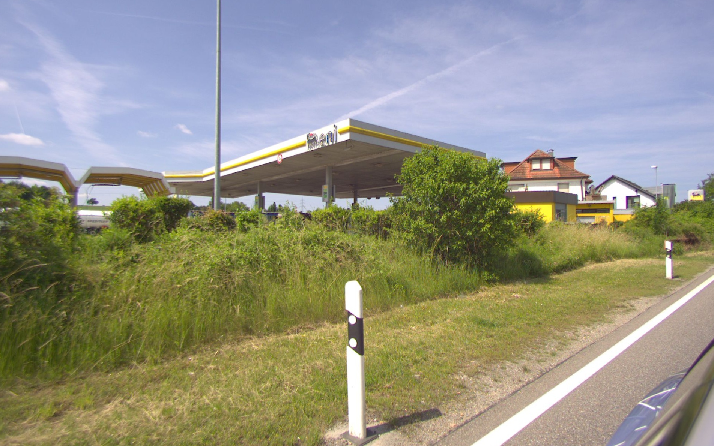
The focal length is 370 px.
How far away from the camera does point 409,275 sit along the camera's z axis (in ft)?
25.1

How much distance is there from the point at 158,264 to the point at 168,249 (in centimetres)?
60

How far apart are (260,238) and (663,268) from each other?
12.8m

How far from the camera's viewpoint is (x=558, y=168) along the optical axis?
41968 mm

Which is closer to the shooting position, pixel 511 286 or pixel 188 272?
pixel 188 272

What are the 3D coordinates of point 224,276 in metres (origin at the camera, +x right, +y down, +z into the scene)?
(-2.06, 0.81, 5.77)

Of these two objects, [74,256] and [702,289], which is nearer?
[74,256]

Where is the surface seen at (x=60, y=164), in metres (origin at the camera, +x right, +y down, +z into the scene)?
(-15.88, -3.01, 19.69)

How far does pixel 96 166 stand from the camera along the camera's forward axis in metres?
20.7

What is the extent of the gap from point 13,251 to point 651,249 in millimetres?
23849

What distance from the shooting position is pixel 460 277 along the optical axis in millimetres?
8513

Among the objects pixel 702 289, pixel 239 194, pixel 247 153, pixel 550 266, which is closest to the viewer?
pixel 702 289

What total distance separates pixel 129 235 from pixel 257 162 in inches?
773

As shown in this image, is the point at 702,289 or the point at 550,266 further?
the point at 550,266

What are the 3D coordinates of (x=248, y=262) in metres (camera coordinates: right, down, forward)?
(-1.86, 0.65, 6.35)

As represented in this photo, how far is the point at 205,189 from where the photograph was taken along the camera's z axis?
39.7 meters

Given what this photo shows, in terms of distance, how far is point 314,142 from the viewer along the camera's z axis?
19660 millimetres

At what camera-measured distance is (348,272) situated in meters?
7.14

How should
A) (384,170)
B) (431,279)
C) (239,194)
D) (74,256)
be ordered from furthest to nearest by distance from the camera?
1. (239,194)
2. (384,170)
3. (431,279)
4. (74,256)

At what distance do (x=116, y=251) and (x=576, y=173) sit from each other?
148 feet

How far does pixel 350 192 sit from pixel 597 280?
112 feet

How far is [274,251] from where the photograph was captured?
6.91 m

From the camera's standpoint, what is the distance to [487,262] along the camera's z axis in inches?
370
